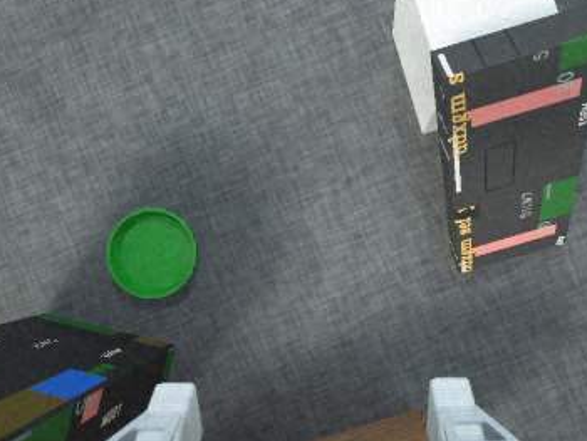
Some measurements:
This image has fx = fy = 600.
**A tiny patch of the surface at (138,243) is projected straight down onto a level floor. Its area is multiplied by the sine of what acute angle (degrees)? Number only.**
90

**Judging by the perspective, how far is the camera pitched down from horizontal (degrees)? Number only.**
82

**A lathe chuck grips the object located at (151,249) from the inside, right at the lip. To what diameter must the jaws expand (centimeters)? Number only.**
5.1

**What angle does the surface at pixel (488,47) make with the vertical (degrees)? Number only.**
57

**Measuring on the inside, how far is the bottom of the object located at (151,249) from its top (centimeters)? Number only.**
1.0

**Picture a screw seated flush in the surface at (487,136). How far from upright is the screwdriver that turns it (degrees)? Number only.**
57

